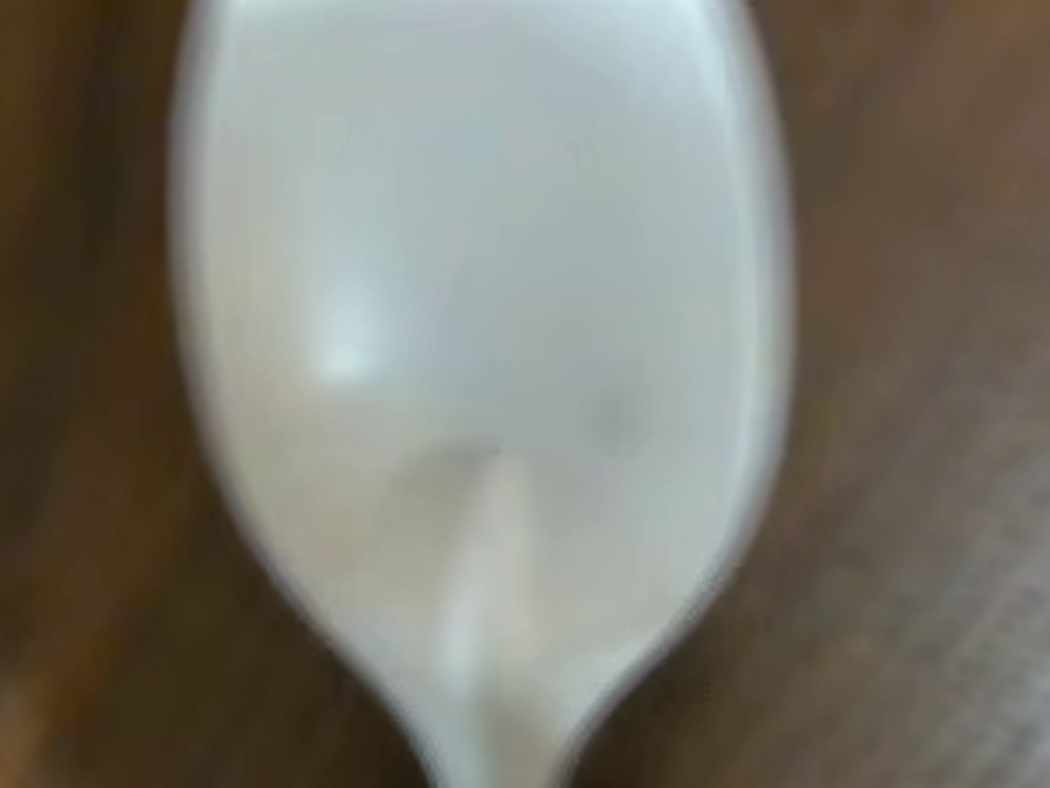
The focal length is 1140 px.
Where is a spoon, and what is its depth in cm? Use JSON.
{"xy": [481, 204], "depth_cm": 7.8}
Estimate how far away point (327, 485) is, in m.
0.087
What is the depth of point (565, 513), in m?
0.085
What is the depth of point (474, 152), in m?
0.077
